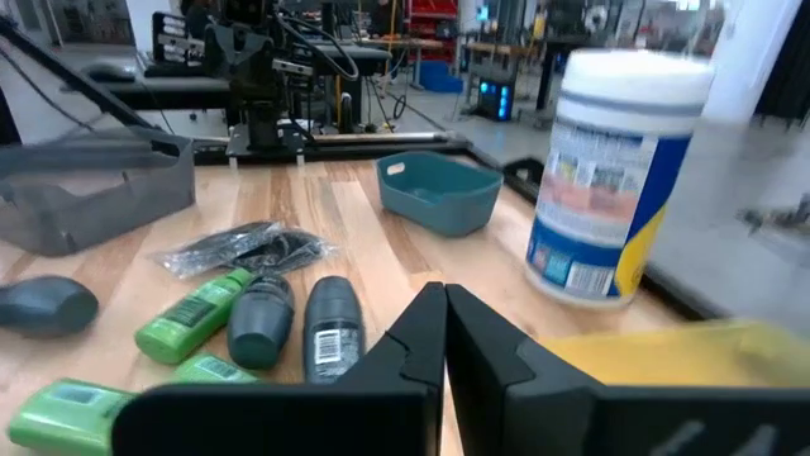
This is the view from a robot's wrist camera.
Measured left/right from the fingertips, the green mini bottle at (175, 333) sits 17.2 centimeters to the left.
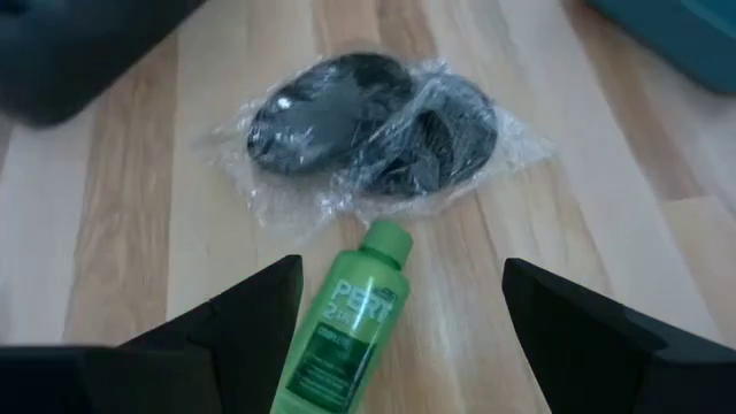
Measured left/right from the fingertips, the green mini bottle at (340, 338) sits 2.1 centimeters to the left.
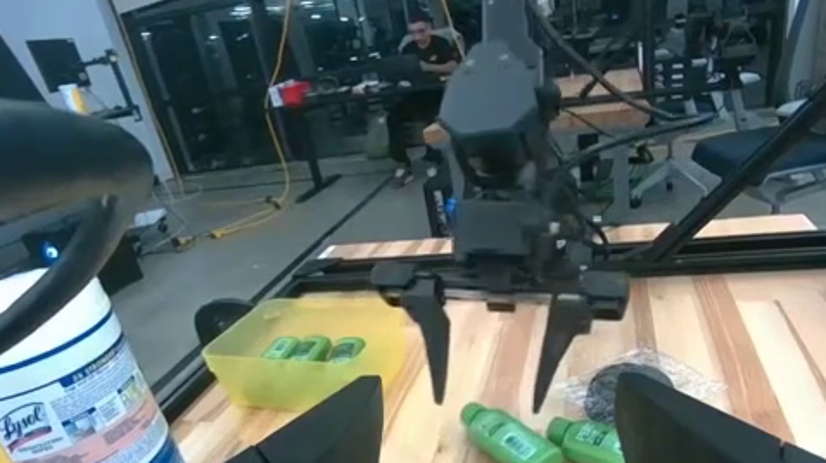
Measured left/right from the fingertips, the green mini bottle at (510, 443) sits 3.3 centimeters to the right.
